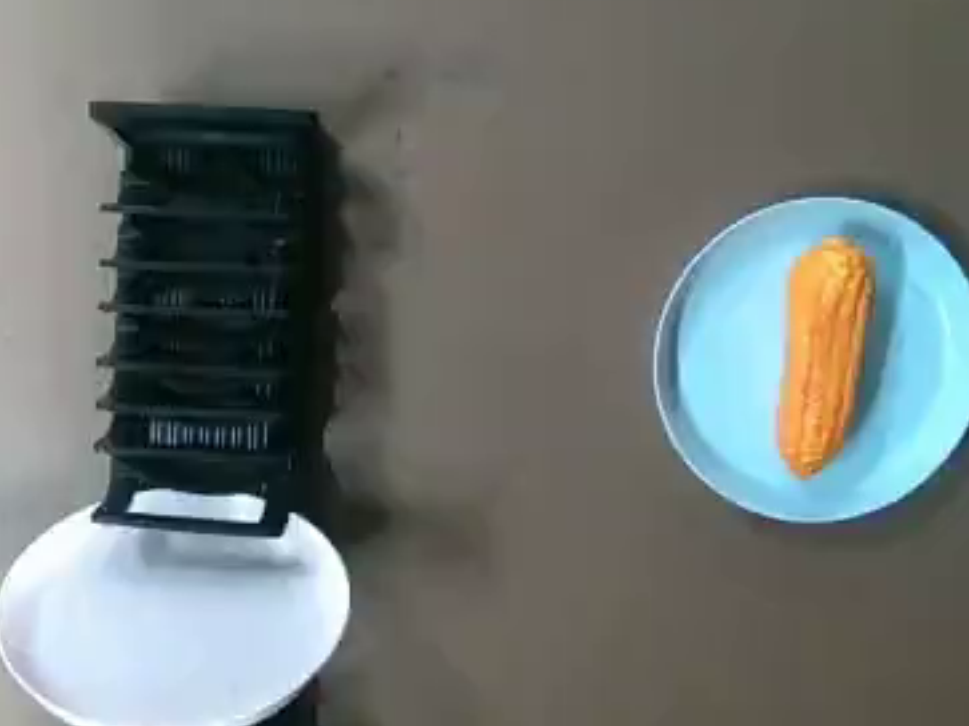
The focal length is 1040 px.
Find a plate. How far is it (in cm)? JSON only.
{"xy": [716, 420], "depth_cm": 60.6}
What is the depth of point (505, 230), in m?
0.606
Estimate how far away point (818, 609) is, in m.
0.619
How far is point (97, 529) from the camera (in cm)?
59.3
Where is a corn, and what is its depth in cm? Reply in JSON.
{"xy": [818, 350], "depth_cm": 56.0}
